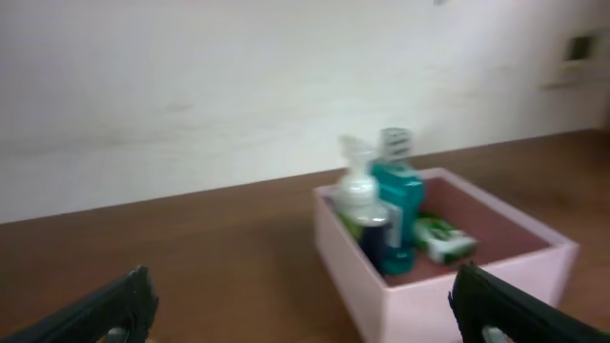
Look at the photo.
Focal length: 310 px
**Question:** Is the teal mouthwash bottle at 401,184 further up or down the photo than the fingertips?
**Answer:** up

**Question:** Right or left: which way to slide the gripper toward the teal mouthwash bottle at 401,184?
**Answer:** right

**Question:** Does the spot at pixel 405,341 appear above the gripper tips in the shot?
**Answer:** no

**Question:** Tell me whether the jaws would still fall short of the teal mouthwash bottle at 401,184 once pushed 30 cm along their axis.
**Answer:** no

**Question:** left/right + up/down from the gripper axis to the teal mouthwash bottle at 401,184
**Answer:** 10.3 cm right / 8.6 cm down

